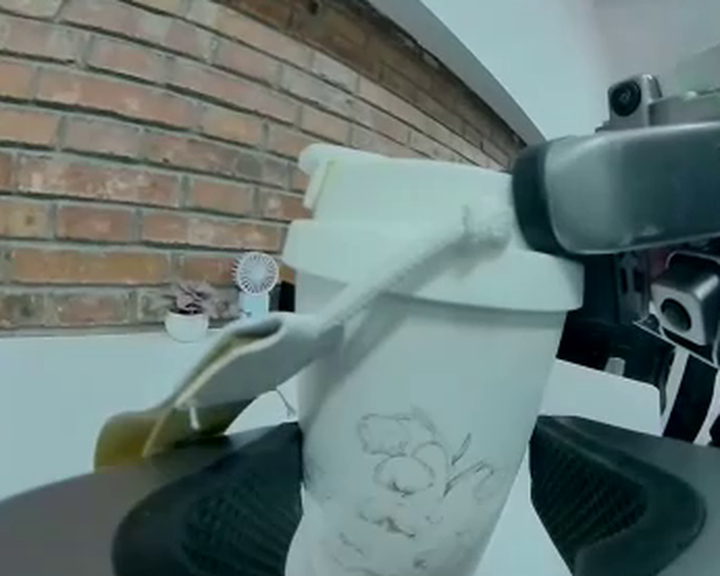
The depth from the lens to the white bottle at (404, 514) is seven centimetres.
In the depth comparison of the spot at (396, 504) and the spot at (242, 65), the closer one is the spot at (396, 504).
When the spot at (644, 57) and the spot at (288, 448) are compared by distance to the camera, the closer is the spot at (288, 448).
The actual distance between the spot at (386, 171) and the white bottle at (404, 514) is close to eight centimetres.
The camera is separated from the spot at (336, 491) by seven centimetres.
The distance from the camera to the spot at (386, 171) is six centimetres.
